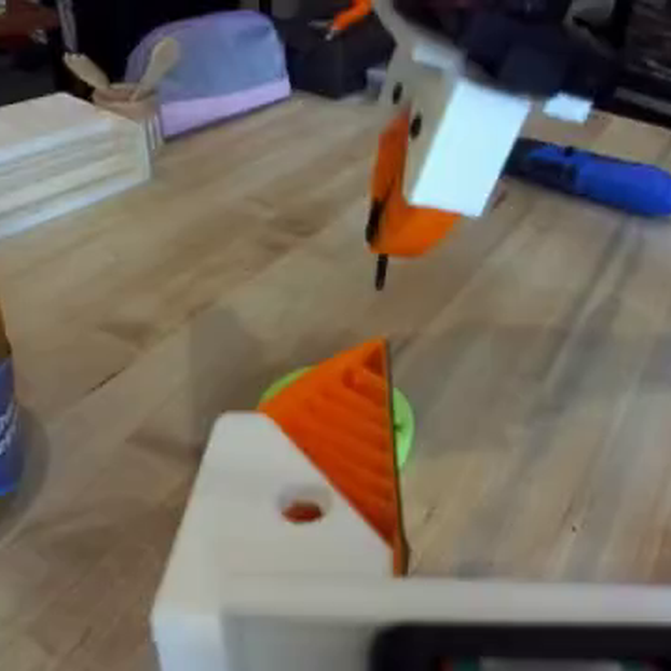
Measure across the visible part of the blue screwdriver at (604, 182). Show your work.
True size ≈ 4.3 cm
Opposite edges: (601, 201), (610, 157)
Size in pixels = √((610 - 601)² + (201 - 157)²) = 45 px
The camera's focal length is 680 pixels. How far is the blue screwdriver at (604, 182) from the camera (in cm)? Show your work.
Distance = focal length · true size / size in pixels = 680 · 4.3 / 45 = 65.0 cm
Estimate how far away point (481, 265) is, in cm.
55.9
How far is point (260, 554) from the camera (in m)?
0.096
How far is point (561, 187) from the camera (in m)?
0.681
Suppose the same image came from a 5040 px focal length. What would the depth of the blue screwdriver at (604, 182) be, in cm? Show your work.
Distance = focal length · true size / size in pixels = 5040 · 4.3 / 45 = 481.6 cm
